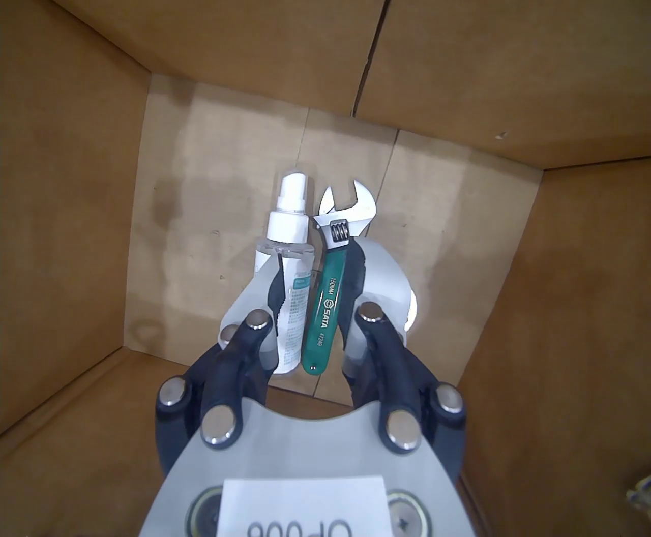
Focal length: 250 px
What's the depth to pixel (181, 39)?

11.7cm

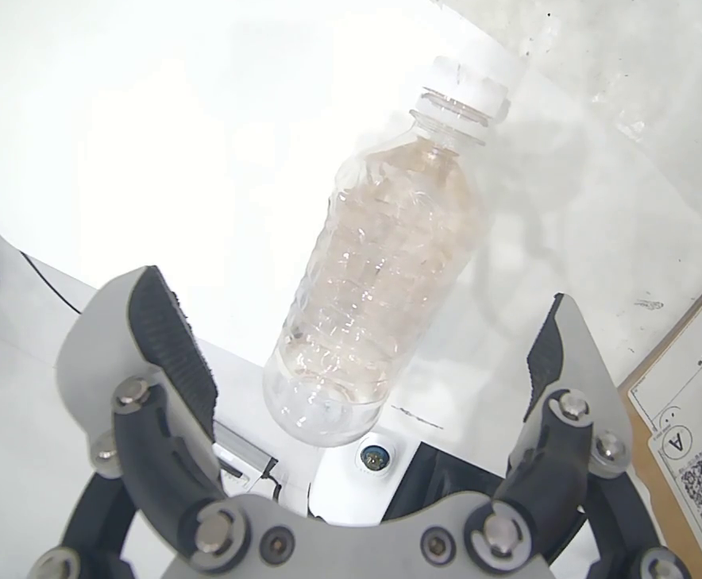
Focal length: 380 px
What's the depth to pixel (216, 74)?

18.6cm

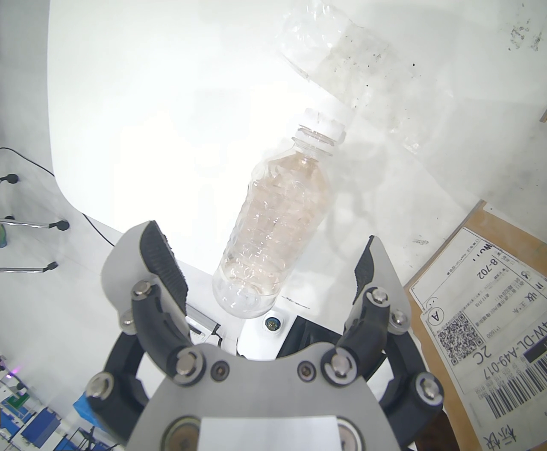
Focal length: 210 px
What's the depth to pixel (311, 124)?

12.9cm

